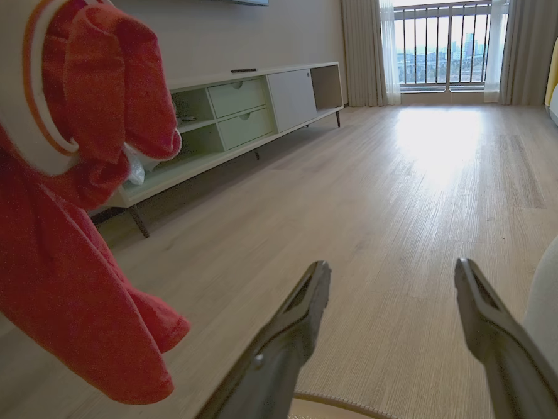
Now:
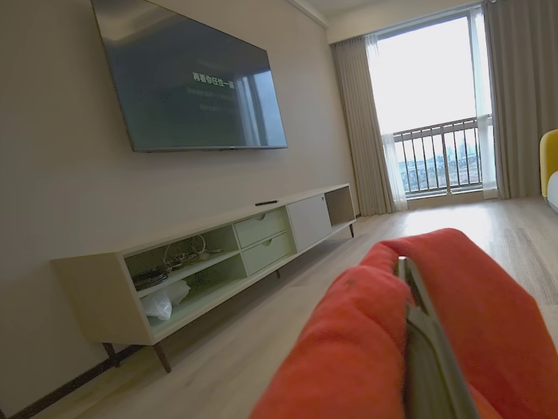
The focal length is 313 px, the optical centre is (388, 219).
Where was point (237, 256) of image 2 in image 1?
[213, 127]
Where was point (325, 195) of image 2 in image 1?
[311, 71]
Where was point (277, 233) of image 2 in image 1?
[256, 107]
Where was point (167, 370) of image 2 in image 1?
[145, 235]
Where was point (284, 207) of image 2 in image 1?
[264, 78]
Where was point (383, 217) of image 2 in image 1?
[373, 109]
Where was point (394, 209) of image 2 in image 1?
[386, 102]
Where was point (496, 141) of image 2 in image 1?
[508, 35]
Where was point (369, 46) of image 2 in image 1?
out of view
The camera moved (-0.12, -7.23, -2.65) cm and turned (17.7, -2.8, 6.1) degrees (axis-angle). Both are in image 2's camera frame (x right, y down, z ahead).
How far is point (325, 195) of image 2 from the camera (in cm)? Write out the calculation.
Same point in image 1: (311, 71)
Lens distortion: small
Without the rotation = (311, 71) rotated by (-17.7, 2.8, -6.1) degrees = (324, 185)
Disparity in y = 185 - 195 = -10 px
Pixels from centre = 185 - 219 = -34 px
Depth = (focal length × move down - pixels from centre × move ahead) / disparity = (313 × (-7.23) - (-34) × (-2.65)) / (-10) = (-2262.99 - 90.1) / (-10) = -2353.09 / (-10) = 235.3 cm
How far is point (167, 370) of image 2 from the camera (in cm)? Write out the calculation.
Same point in image 1: (145, 235)
Lens distortion: too large to triangulate
Depth by eye ≈ 117.9 cm
